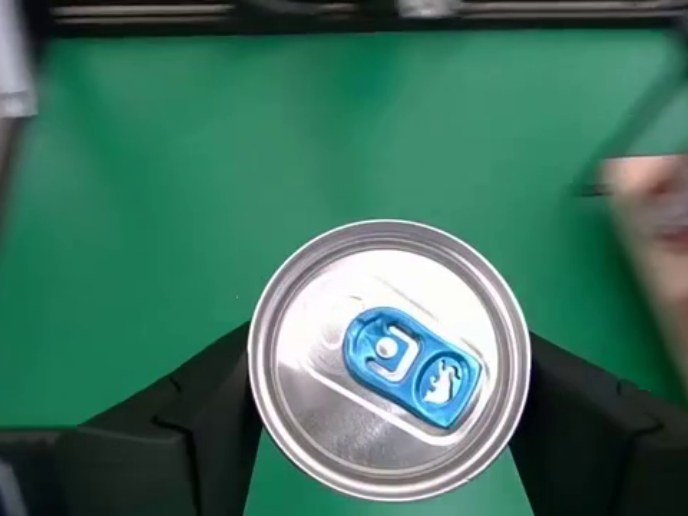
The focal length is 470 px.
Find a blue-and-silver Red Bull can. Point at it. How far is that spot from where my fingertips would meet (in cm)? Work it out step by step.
Where the fingertips would meet: pixel (379, 339), depth ≈ 10.9 cm
Blue-and-silver Red Bull can: pixel (392, 341), depth ≈ 8.7 cm
Forward = object depth - fingertip depth = 8.7 - 10.9 = -2.2 cm
Right of the fingertips ≈ 0.0 cm
Down from the fingertips ≈ -0.3 cm
Straight-line distance = √(forward² + right² + down²) = √((-2.2)² + 0.0² + (-0.3)²) = 2.2 cm
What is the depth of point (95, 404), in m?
0.328
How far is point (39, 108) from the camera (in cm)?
45.0
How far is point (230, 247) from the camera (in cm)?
39.2
